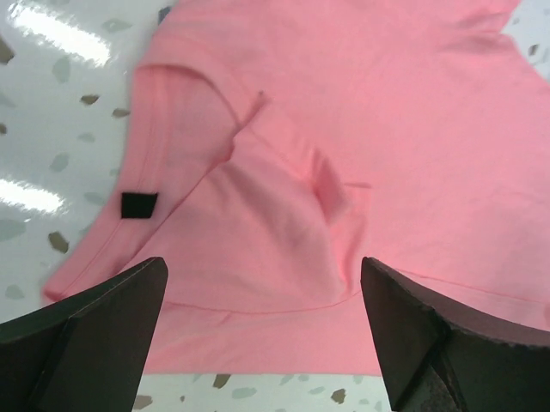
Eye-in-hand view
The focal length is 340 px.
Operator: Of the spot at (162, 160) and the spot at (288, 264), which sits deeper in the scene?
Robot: the spot at (288, 264)
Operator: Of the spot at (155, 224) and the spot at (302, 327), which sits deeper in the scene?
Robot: the spot at (302, 327)
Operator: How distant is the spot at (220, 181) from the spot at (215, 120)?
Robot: ~0.039 m
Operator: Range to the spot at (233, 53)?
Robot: ~0.206 m
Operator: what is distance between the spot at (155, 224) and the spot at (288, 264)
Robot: ~0.103 m
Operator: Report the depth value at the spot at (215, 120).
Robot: ~0.211 m
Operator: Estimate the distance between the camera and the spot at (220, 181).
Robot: ~0.222 m
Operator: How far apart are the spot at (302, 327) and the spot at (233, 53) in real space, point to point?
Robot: ~0.214 m
